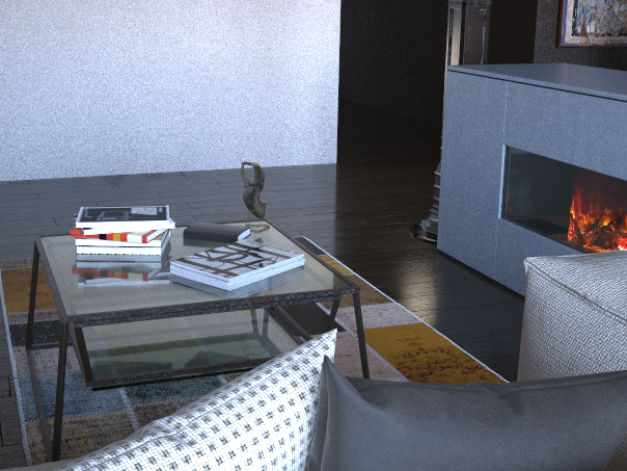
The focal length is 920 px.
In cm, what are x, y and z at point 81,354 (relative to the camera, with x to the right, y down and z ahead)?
(-56, 29, 221)

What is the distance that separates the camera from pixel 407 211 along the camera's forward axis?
195 inches

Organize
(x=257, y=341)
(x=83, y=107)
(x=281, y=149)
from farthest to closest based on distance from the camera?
(x=281, y=149)
(x=83, y=107)
(x=257, y=341)

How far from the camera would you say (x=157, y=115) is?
18.8ft

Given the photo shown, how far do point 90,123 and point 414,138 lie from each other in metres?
2.78

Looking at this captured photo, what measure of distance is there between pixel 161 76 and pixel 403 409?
4945 millimetres

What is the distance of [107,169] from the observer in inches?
225

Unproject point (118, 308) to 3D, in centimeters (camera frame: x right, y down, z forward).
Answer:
(-47, 17, 220)

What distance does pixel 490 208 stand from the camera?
3761 millimetres

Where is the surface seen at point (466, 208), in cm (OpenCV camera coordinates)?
(65, -12, 394)

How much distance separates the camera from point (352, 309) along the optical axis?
3418mm

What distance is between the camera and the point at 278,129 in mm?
6049

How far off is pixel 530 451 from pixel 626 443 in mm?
492

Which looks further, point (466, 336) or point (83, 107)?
point (83, 107)

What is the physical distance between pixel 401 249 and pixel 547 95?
3.80 ft

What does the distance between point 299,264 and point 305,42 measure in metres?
3.66

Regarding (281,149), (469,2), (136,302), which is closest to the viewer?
(136,302)

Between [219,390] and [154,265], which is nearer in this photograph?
[219,390]

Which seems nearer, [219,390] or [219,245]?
[219,390]

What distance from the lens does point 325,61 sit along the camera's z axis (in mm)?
6048

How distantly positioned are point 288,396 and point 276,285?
1.37 meters

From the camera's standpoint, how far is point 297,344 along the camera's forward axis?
257cm

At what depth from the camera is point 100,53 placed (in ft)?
18.1
